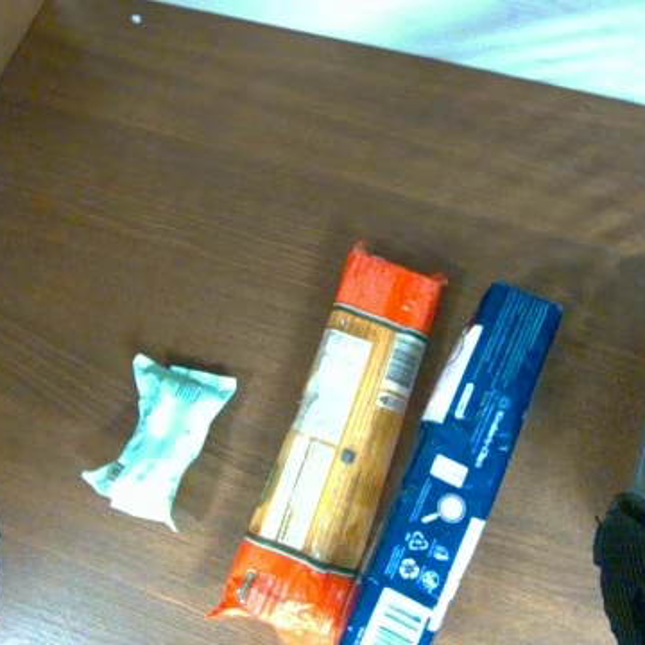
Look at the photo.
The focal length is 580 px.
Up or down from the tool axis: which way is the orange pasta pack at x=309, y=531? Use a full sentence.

In gripper coordinates, pointing straight at the orange pasta pack at x=309, y=531 requires the gripper to move down.

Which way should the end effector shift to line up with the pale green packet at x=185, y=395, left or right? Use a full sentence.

For alignment with the pale green packet at x=185, y=395, the direction of travel is left.

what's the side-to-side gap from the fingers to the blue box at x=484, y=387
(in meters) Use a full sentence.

Seen from the wrist camera, the blue box at x=484, y=387 is offset from the fingertips by 0.110m to the right.

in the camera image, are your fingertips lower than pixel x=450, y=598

No.

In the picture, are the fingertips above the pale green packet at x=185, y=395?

No.

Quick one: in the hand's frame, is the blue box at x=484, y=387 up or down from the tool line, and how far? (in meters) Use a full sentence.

In the tool frame, the vertical correction needed to align with the blue box at x=484, y=387 is 0.138m down.

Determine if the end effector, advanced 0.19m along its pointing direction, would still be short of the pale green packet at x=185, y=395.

yes

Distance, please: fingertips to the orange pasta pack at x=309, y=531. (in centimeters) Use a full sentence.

The distance separating the orange pasta pack at x=309, y=531 from the fingertips is 33.4cm.

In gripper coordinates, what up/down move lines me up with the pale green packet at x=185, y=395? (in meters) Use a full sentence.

For the arm to point straight at the pale green packet at x=185, y=395, its up/down shift in the gripper's frame is 0.175m down.

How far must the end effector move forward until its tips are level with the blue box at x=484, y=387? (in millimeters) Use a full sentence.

The gripper's remaining advance to be level with the blue box at x=484, y=387 is 261mm.

